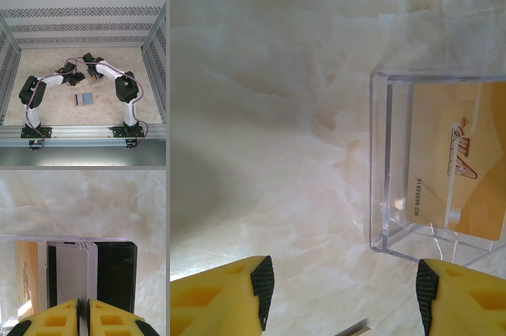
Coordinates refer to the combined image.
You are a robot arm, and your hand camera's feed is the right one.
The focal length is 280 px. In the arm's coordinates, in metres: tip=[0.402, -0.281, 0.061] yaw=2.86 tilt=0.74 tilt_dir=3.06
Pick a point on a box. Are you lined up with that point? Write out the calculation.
Box: at (389, 160)
Spot straight below the gripper: (281, 223)
Error right in the picture ~ 0.071 m
Error up in the picture ~ 0.016 m
Picture right, in the arm's axes = (cos(yaw), sin(yaw)) = (cos(2.86), sin(2.86)) = (-0.961, 0.278)
Picture up, in the arm's axes = (-sin(yaw), cos(yaw)) = (-0.278, -0.961)
Move = error right * picture right + error up * picture up = 0.071 * (-0.961, 0.278) + 0.016 * (-0.278, -0.961) = (-0.073, 0.004) m
New position = tip + move = (0.402, -0.281) + (-0.073, 0.004) = (0.329, -0.277) m
Distance to move = sqrt((-0.073)**2 + 0.004**2) = 0.073 m
Lined up (within 0.02 m)? 0.073 >= 0.02, so no
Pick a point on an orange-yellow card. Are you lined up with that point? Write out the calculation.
Orange-yellow card: at (470, 158)
Spot straight below the gripper: (281, 223)
Error right in the picture ~ 0.090 m
Error up in the picture ~ 0.022 m
Picture right, in the arm's axes = (cos(yaw), sin(yaw)) = (cos(2.86), sin(2.86)) = (-0.961, 0.278)
Picture up, in the arm's axes = (-sin(yaw), cos(yaw)) = (-0.278, -0.961)
Move = error right * picture right + error up * picture up = 0.090 * (-0.961, 0.278) + 0.022 * (-0.278, -0.961) = (-0.093, 0.004) m
New position = tip + move = (0.402, -0.281) + (-0.093, 0.004) = (0.309, -0.277) m
Distance to move = sqrt((-0.093)**2 + 0.004**2) = 0.093 m
Lined up (within 0.02 m)? 0.093 >= 0.02, so no
